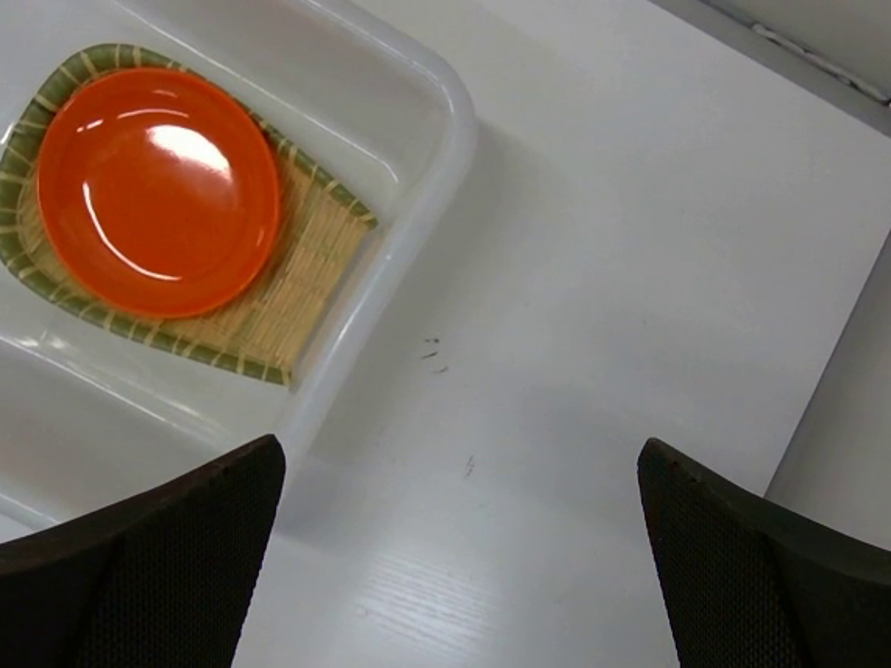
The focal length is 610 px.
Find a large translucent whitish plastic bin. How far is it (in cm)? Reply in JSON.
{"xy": [86, 417], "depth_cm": 41.2}
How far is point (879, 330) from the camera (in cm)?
48.8
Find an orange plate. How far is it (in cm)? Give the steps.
Location: (159, 183)
Edges: (158, 69), (158, 317)
Size in pixels = 317 − 69 = 248 px
Physical size ≈ 15.0 cm
Distance from the camera = focal length × physical size ÷ size in pixels = 610 × 15.0 ÷ 248 = 36.9 cm
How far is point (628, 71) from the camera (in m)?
0.442
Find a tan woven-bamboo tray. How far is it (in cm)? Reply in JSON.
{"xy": [256, 336], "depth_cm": 40.0}
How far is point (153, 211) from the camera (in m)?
0.385
